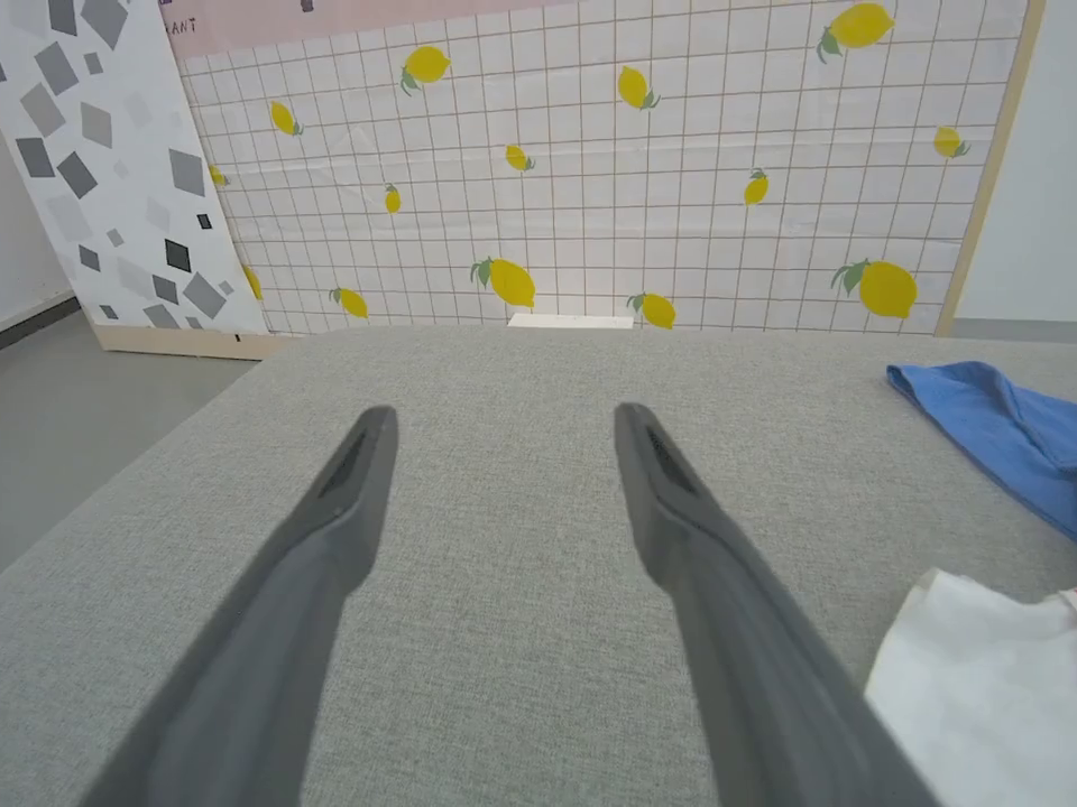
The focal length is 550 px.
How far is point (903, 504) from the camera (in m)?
0.243
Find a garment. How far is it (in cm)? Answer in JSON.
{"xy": [1057, 470], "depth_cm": 23.4}
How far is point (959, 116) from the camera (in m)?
0.674
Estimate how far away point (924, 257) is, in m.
0.768
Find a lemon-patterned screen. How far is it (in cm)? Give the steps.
Location: (608, 168)
Opposite edges: (213, 167), (984, 167)
Span in pixels = 984 - 213 = 771 px
Actual span: about 123.4 cm
Distance from the camera = focal length * actual span / span in pixels = 550 * 123.4 / 771 = 88.0 cm
